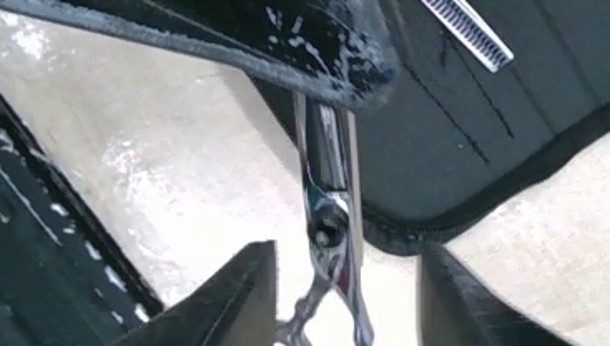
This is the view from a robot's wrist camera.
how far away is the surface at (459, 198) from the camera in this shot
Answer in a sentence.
I'd say 28.1 centimetres.
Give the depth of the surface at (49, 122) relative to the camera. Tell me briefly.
Close to 28.2 centimetres.
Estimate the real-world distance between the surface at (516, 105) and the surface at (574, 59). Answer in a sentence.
They're about 2.9 centimetres apart.
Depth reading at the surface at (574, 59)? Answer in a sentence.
The surface at (574, 59) sits about 27.2 centimetres away.
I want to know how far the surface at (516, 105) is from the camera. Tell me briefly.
Depth: 27.7 centimetres.
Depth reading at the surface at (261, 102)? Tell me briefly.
28.1 centimetres or so.
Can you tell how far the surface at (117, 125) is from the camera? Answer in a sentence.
It's 28.3 centimetres away.
